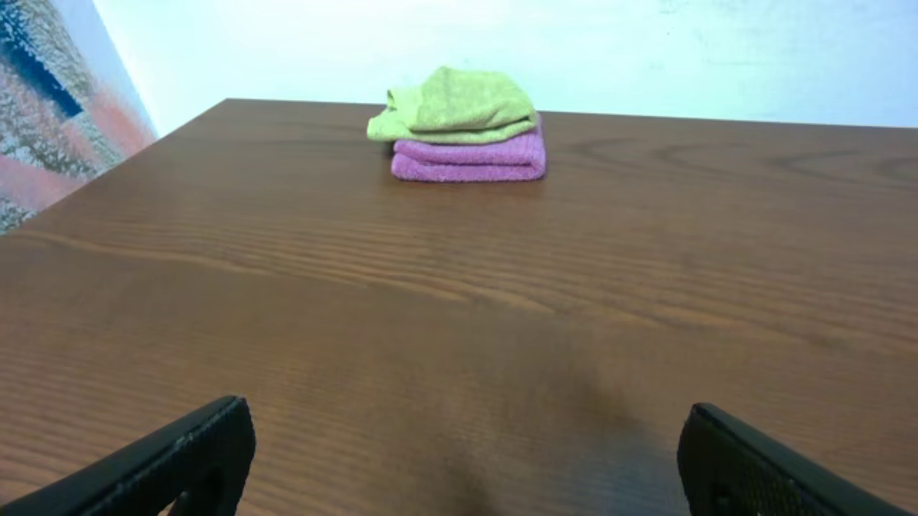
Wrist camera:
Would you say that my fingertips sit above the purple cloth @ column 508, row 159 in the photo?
No
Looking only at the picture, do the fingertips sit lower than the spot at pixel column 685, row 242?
Yes
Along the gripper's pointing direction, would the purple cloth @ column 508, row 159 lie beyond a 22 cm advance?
Yes
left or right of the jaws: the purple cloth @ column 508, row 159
Right
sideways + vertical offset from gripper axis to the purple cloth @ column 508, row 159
Right by 4.4 cm; down by 3.8 cm
